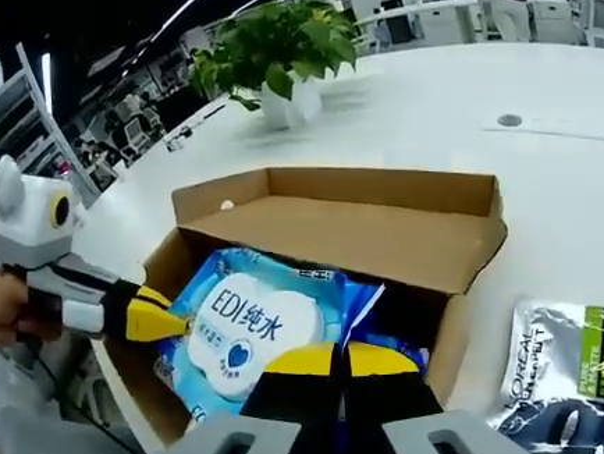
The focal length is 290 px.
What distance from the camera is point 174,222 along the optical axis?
0.556 meters

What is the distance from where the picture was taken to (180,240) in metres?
0.311

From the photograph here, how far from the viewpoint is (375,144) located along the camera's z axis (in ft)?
1.439

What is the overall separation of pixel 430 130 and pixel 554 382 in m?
0.384

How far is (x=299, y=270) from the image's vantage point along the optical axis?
17.3 centimetres

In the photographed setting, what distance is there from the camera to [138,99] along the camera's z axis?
15.684 ft

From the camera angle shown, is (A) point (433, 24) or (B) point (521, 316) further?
(A) point (433, 24)

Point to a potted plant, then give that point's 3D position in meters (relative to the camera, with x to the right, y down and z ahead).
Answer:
(280,46), at (-0.052, -0.349, 0.495)

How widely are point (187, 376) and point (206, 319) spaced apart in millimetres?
43

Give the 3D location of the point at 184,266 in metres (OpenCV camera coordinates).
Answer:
(-0.136, 0.046, 0.317)

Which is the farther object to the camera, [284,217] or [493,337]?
[284,217]

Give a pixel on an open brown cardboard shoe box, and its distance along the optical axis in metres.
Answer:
(312, 185), 0.361 metres

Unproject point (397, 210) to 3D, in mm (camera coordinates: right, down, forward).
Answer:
(94, -16, 278)

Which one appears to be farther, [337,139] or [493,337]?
[337,139]

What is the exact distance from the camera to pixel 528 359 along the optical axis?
0.473ft

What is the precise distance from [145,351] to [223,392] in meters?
0.197

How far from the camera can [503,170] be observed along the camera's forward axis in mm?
279

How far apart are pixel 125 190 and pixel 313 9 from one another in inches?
37.61

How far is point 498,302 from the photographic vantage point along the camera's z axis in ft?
0.612
